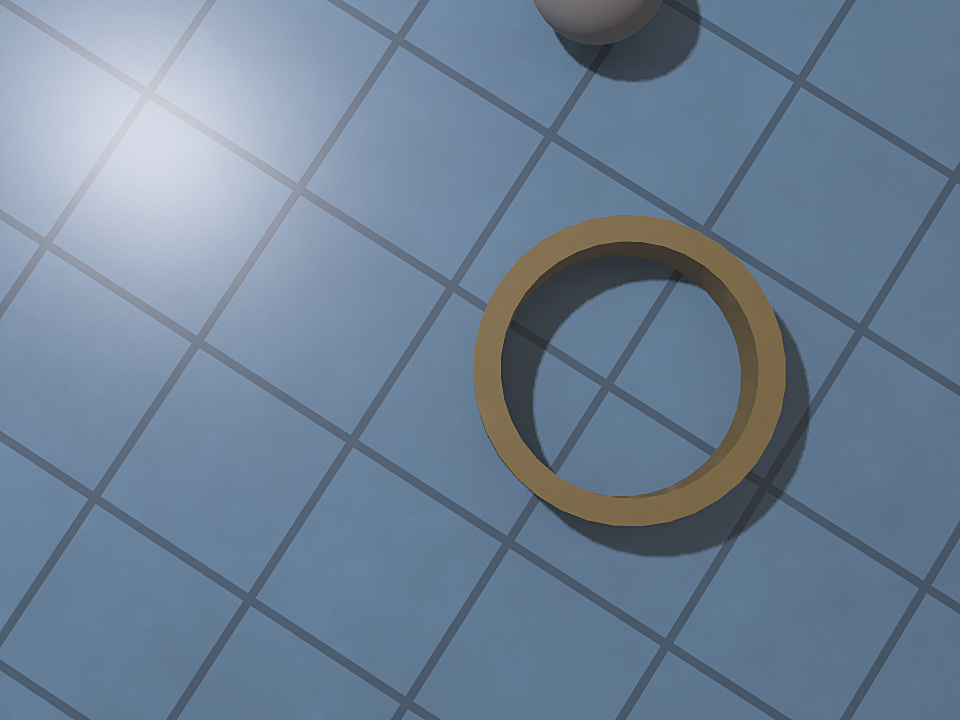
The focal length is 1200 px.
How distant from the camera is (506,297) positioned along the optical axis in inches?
13.99

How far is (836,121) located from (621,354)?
10.2 cm

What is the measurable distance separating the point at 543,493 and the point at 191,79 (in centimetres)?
17.4

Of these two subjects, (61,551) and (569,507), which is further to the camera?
(61,551)

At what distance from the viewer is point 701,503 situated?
13.78 inches

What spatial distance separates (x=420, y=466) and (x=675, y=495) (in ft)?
0.26

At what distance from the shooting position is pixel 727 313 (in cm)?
37.3

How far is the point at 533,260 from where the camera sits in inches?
14.02

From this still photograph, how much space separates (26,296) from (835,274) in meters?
0.26

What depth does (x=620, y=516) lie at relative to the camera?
0.35m

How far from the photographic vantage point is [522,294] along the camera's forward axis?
1.166 ft

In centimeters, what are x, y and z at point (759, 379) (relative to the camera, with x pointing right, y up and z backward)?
(8.2, -0.6, -35.3)

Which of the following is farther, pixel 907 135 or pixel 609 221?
pixel 907 135

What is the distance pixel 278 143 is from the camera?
0.38m

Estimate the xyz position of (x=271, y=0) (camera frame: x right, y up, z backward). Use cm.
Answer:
(-6.7, 11.6, -38.8)

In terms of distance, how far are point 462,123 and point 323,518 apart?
0.13m

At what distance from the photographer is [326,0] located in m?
0.39

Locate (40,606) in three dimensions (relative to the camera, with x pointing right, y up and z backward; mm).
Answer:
(-136, -76, -371)

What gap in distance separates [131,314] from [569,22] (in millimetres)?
163

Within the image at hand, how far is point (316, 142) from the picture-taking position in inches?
15.11
